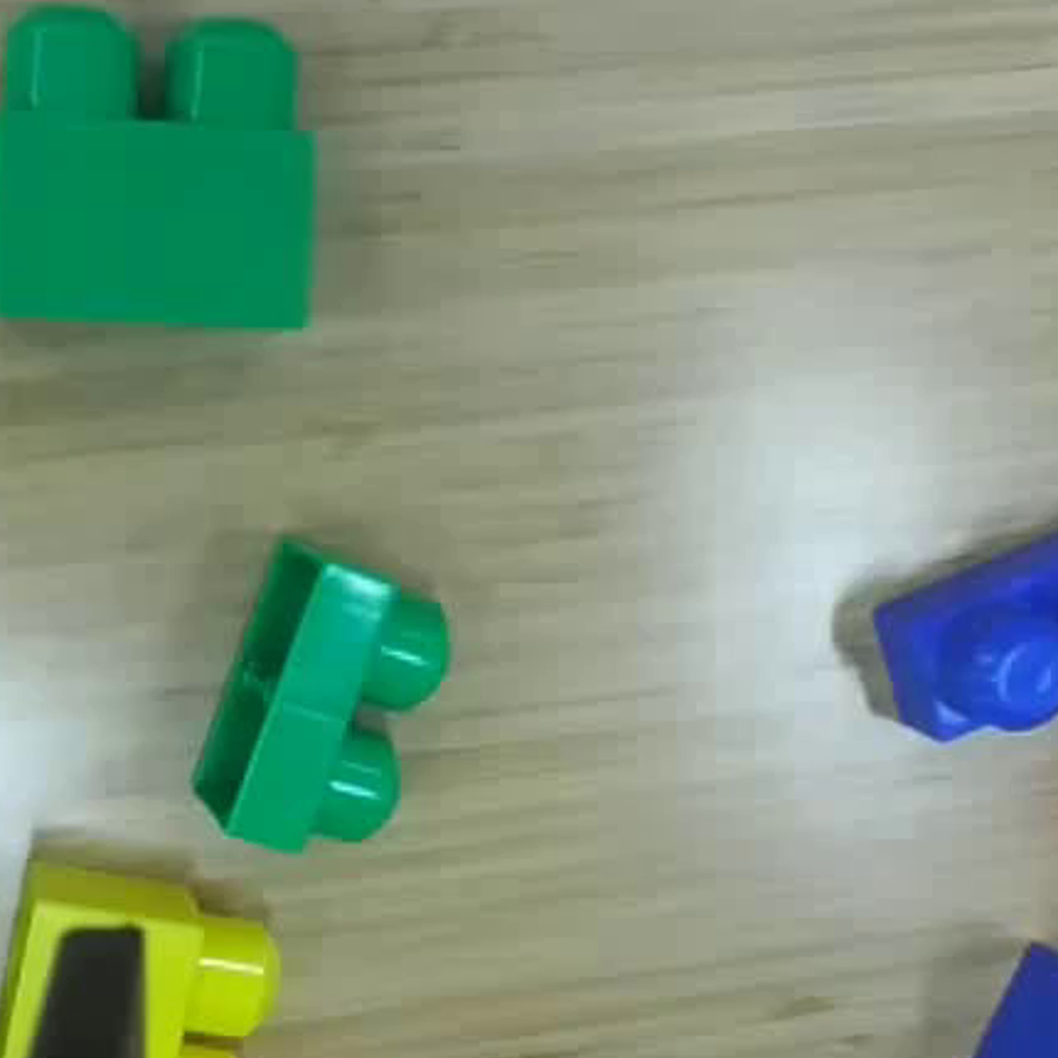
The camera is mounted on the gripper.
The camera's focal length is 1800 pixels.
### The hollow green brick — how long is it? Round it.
0.06 m

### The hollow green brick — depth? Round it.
0.39 m

